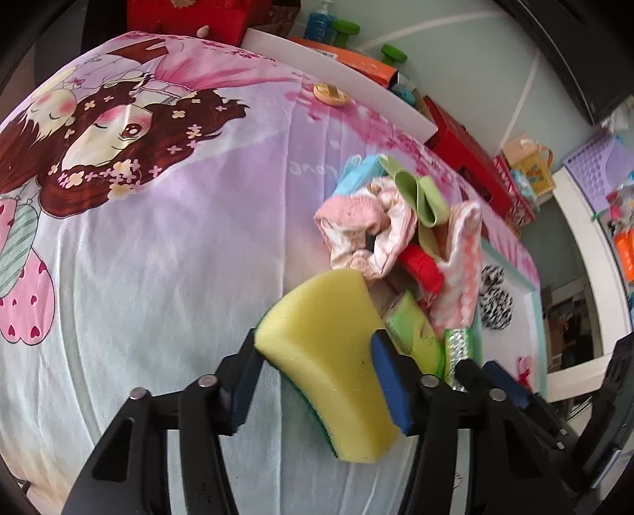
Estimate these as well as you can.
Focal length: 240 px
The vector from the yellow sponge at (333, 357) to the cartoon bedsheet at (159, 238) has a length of 11.7 cm.
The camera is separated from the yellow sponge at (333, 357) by 10.5 cm.
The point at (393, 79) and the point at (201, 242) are 42.7 cm apart.
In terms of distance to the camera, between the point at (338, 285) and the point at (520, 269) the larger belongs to the point at (520, 269).
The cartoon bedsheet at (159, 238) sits 12.2 cm from the camera.
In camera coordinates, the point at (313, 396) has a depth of 10.3 cm.
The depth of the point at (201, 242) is 13.3 cm.
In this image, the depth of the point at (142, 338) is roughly 10.0 cm.
